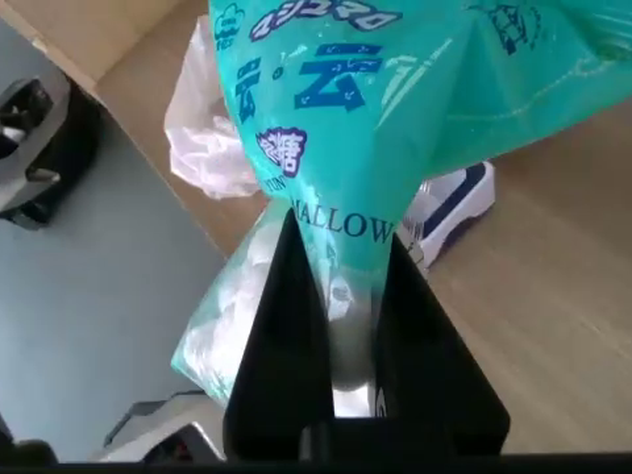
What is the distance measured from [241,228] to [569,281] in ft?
1.113

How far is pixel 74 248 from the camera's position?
5.588 ft

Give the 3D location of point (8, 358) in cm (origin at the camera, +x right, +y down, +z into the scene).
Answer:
(-119.1, 47.3, 160.8)

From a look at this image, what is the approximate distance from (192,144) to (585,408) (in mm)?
462

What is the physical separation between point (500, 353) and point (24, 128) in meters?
2.027

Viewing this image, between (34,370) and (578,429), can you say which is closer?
(578,429)

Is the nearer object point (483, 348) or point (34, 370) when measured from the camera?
point (483, 348)

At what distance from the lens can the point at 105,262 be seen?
1617mm

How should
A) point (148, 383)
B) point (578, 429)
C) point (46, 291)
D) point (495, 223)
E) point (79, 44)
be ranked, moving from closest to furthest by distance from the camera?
point (578, 429)
point (495, 223)
point (79, 44)
point (148, 383)
point (46, 291)

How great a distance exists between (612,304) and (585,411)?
90mm

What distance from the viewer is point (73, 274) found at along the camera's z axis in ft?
5.432

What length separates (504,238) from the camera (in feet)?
1.351

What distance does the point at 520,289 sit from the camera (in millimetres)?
392

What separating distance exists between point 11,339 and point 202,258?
2.969ft

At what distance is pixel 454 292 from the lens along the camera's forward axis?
409 millimetres

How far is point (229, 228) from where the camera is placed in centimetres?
52.1

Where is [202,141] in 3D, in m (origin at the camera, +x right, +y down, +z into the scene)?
(-0.131, -0.110, 0.490)

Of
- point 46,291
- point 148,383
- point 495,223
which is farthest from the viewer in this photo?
point 46,291

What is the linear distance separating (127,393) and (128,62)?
1.083m

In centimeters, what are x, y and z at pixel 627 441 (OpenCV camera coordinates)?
(23.2, 15.3, 33.0)

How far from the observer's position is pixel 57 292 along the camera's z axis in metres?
1.646

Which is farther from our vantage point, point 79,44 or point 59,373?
point 59,373

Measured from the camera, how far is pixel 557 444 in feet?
1.125
